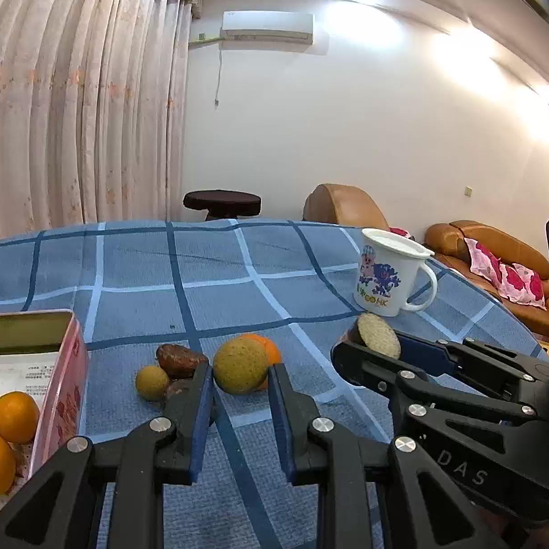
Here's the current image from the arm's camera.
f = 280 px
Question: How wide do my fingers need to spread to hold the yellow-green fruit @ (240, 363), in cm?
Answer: Around 2.4 centimetres.

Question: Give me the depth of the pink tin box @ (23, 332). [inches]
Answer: Around 7.7 inches.

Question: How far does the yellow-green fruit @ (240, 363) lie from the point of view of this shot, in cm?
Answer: Around 11.3 centimetres.

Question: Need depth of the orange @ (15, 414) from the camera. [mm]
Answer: Around 122 millimetres.

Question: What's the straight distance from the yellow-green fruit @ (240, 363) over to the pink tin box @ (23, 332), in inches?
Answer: Around 8.4 inches.

